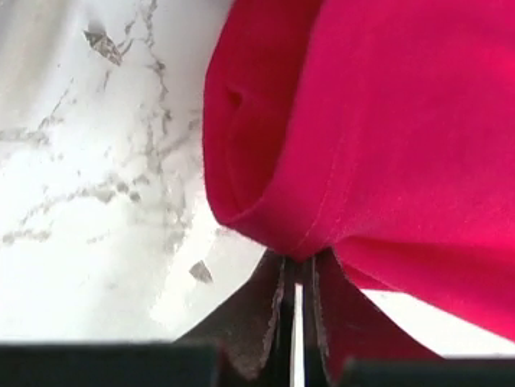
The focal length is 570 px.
side shift to align with the red cloth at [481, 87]: 2.5 in right
approach-axis distance from the gripper tips to the red cloth: 2.6 in
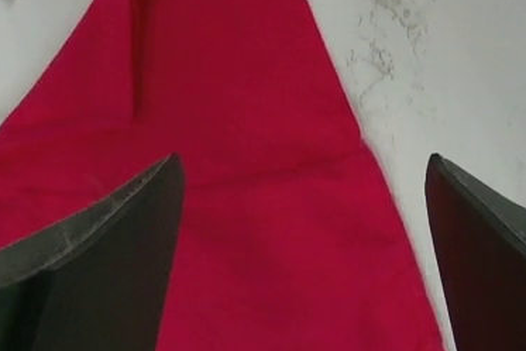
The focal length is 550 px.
approach-axis distance from the gripper tips to the red cloth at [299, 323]: 0.8 in
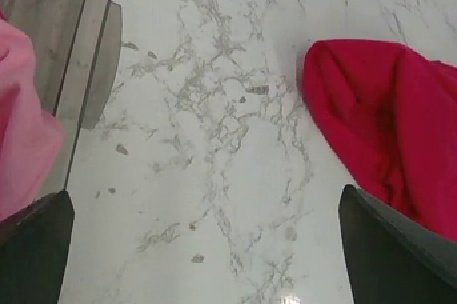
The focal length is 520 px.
approach-axis distance from the gripper tips to the red cloth at [445, 142]: 9.1 in
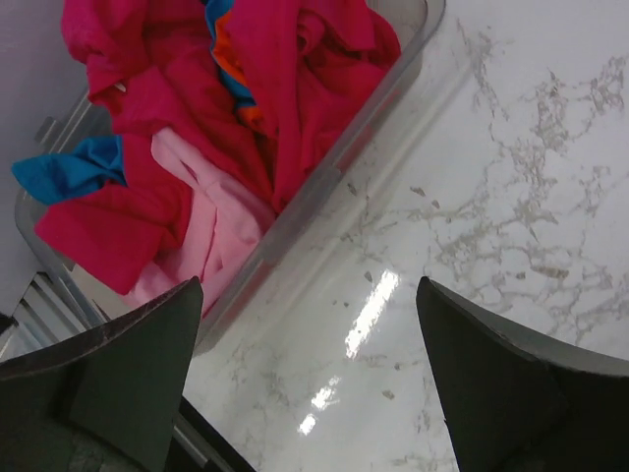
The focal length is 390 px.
approach-axis distance from the gripper tips to the pink cloth at [230, 220]: 5.8 in
